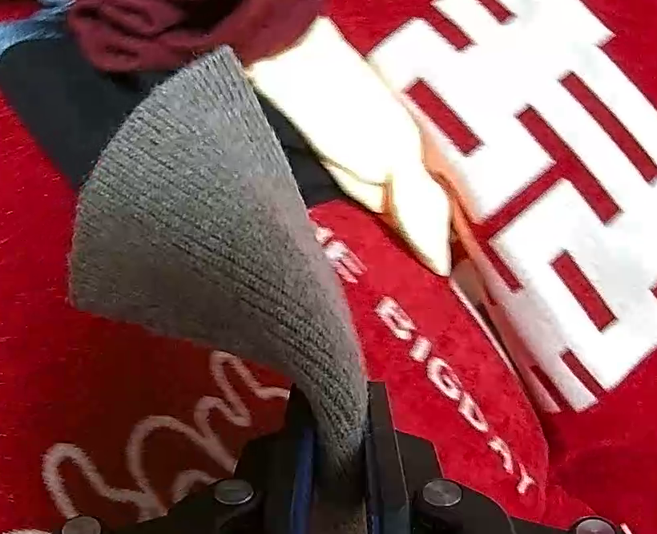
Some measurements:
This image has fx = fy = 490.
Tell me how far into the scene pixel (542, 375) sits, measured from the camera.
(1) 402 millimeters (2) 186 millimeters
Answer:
1
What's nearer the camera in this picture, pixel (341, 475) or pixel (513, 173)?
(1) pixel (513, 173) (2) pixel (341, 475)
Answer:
2
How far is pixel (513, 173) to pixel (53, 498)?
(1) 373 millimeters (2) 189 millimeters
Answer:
1
